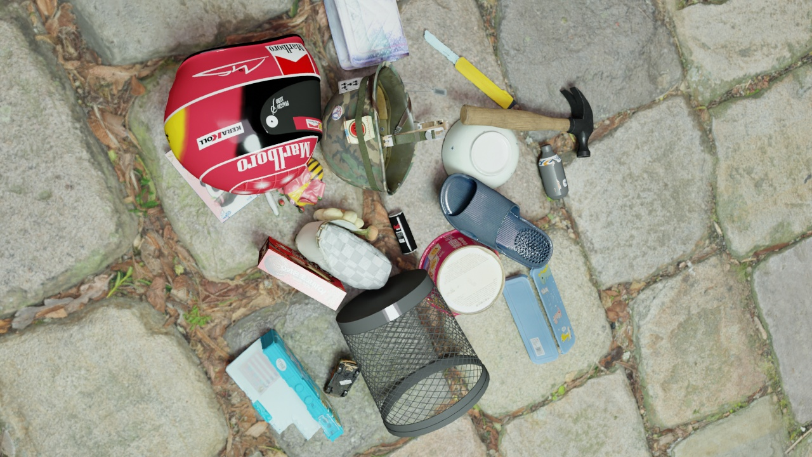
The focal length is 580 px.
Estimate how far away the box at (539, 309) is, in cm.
121.3
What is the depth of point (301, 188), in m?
1.04
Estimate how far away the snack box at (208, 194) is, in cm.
103.4
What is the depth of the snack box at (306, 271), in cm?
104.4
